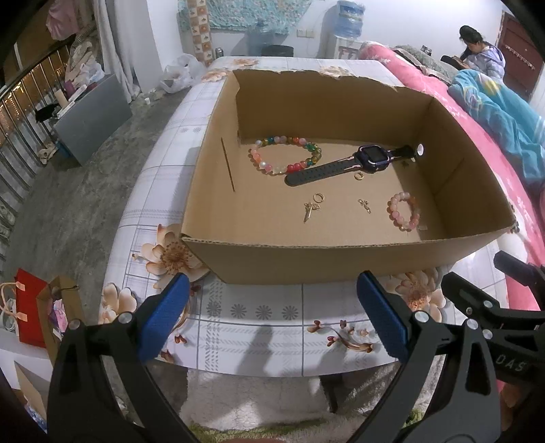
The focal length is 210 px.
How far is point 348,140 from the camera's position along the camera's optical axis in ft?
0.986

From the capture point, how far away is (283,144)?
29.5 cm

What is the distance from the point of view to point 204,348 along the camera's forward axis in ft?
0.545

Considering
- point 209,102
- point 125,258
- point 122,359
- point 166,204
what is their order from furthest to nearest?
point 209,102 > point 166,204 > point 125,258 > point 122,359

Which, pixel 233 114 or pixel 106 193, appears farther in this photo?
pixel 106 193

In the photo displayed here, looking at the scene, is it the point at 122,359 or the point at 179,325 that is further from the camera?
the point at 179,325

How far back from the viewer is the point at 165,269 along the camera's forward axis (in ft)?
0.663

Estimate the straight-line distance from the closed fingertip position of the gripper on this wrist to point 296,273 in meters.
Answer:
0.030

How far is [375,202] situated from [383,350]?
18.0cm

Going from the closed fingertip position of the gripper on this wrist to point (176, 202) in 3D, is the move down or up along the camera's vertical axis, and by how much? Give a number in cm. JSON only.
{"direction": "up", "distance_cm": 5.4}

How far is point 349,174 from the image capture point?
0.879 ft

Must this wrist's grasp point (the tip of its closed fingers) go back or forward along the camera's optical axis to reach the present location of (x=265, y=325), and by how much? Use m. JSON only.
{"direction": "forward", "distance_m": 0.050}

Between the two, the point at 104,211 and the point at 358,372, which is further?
the point at 104,211

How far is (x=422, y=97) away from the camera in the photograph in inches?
8.47

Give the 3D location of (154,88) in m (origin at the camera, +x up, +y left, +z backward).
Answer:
(1.133, 1.049, -1.350)

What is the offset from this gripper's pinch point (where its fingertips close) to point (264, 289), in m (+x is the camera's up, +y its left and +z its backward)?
(-0.036, 0.009, -0.068)

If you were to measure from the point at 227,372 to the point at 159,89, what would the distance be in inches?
75.24

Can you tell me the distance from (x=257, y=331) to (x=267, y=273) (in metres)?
0.071

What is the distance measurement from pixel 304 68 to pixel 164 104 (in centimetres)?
124.0

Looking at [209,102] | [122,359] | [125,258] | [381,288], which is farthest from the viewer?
[209,102]

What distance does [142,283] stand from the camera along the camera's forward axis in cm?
19.1

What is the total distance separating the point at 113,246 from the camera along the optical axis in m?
0.215

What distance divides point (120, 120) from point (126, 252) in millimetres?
1500

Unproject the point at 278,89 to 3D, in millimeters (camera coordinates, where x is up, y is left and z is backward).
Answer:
(163, -6, -231)

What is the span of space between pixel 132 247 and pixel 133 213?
52 millimetres

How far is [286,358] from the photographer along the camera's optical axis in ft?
0.538

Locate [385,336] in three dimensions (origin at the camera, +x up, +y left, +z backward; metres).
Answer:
(-0.050, -0.047, -0.069)
